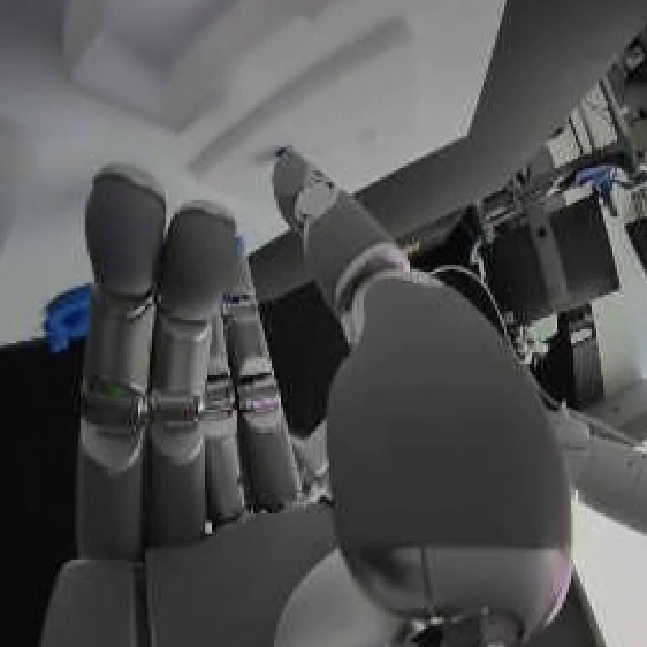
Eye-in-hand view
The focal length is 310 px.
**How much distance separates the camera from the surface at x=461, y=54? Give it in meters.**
0.125 m

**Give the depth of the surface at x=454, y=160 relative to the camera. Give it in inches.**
11.6 in

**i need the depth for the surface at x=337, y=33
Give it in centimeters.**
9.2 cm

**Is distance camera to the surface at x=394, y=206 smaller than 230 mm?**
No

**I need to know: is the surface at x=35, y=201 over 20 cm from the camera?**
No

